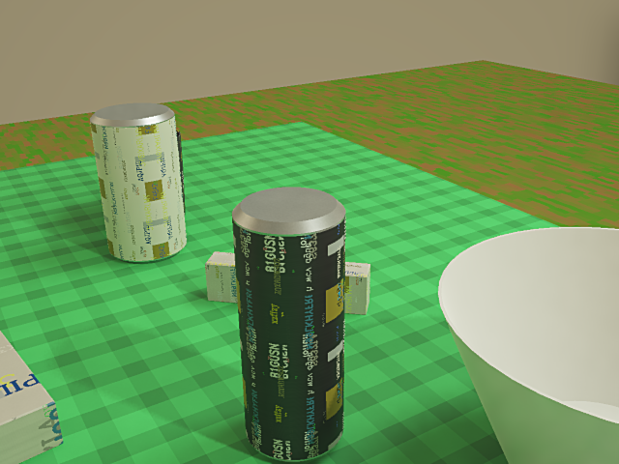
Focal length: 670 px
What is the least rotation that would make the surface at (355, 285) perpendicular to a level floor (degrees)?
0
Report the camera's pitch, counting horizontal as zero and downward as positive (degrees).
24
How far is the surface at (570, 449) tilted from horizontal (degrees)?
66
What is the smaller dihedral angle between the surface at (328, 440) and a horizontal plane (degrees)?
90
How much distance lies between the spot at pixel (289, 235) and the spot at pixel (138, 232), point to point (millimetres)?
284
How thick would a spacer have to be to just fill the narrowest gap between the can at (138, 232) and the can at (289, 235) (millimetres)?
212
